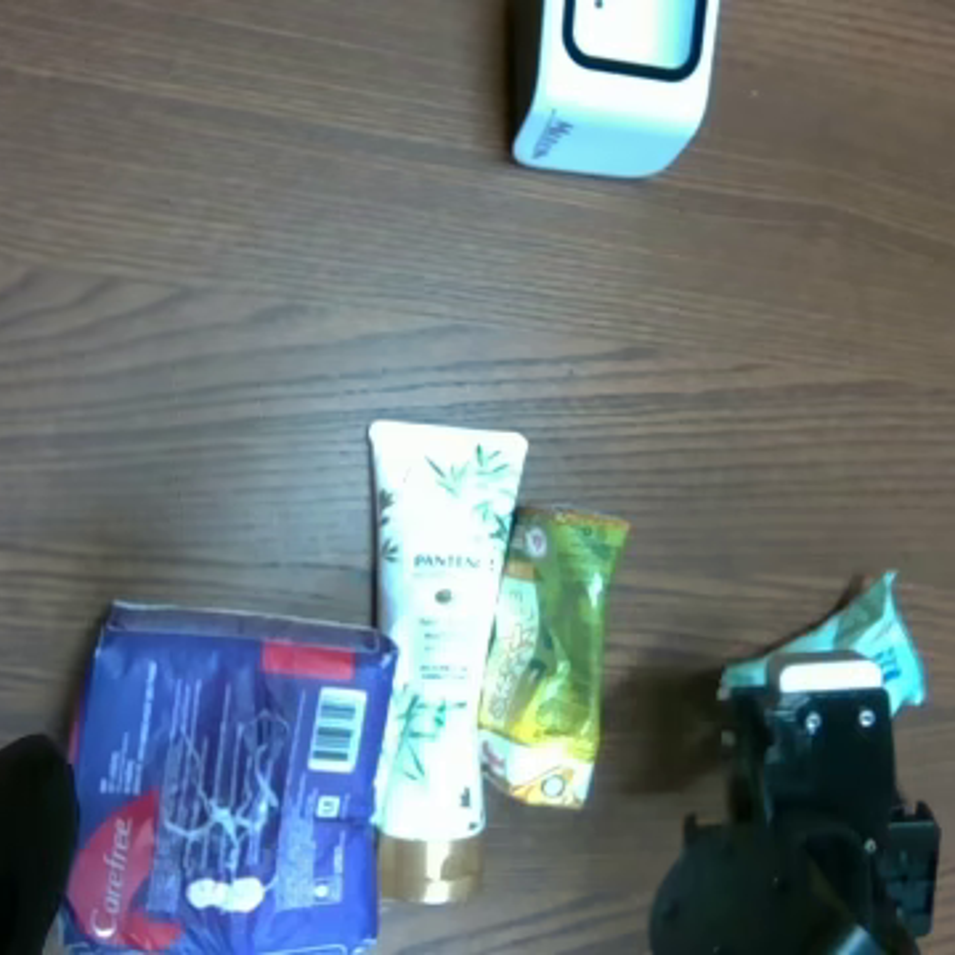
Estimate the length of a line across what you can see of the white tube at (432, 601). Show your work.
Physical size ≈ 21.2 cm
Edges: (404, 897), (449, 427)
Apparent size = √((449 − 404)² + (897 − 427)²) = 472 px
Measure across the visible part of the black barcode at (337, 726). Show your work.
Physical size ≈ 3.4 cm
Edges: (330, 771), (344, 687)
Apparent size = √((344 − 330)² + (771 − 687)²) = 85 px
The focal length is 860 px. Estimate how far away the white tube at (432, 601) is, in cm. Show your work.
Distance from the camera = focal length × physical size ÷ apparent size = 860 × 21.2 ÷ 472 = 38.6 cm
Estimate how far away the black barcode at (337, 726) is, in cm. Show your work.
Distance from the camera = focal length × physical size ÷ apparent size = 860 × 3.4 ÷ 85 = 34.4 cm
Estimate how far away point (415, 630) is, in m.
0.386
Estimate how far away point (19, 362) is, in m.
0.376
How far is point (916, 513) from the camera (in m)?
0.519
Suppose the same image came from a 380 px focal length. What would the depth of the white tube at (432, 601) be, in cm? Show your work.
Distance from the camera = focal length × physical size ÷ apparent size = 380 × 21.2 ÷ 472 = 17.1 cm
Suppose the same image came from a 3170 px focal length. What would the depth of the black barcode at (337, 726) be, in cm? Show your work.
Distance from the camera = focal length × physical size ÷ apparent size = 3170 × 3.4 ÷ 85 = 126.8 cm
